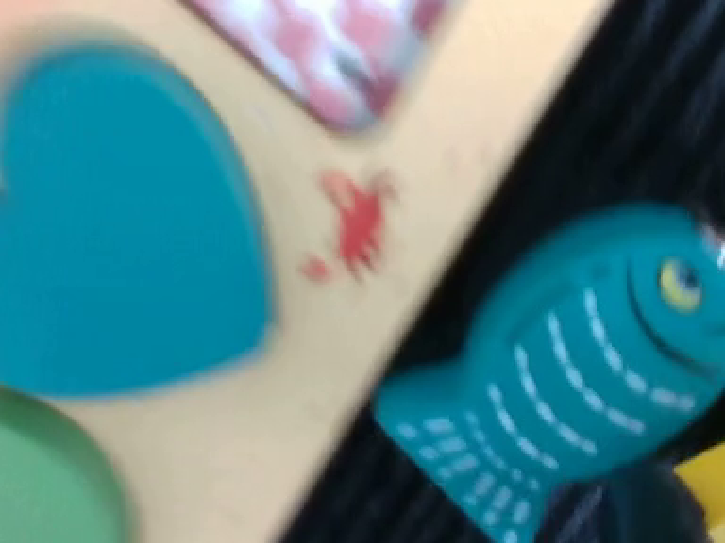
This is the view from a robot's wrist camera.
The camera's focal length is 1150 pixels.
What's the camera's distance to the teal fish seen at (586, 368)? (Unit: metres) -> 0.127 meters.
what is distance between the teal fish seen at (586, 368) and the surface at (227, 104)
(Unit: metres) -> 0.049 meters.
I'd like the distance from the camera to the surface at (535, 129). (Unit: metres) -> 0.122 meters.
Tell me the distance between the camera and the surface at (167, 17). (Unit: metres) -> 0.115 meters.
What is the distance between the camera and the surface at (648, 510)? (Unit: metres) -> 0.101 meters.
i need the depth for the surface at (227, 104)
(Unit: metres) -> 0.119 meters.
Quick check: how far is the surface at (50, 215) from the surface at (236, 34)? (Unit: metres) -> 0.026 meters.
